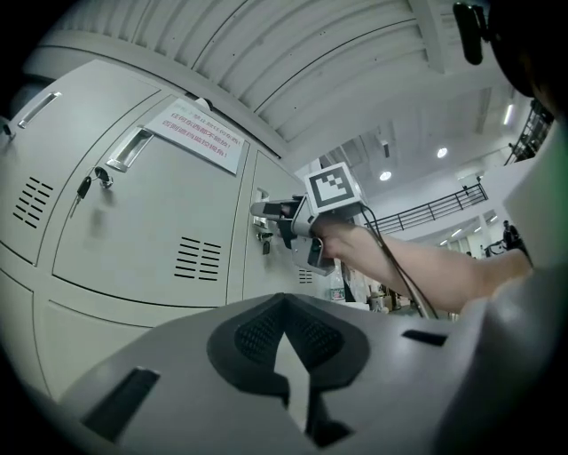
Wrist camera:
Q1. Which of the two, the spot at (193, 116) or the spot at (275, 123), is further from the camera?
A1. the spot at (275, 123)

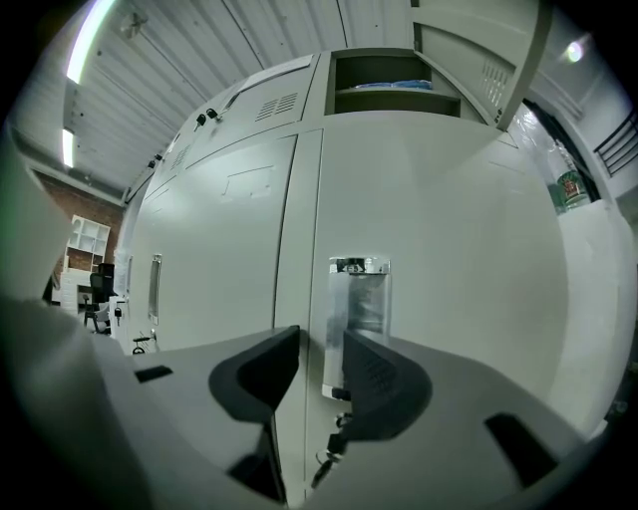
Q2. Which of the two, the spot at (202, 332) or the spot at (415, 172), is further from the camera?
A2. the spot at (202, 332)

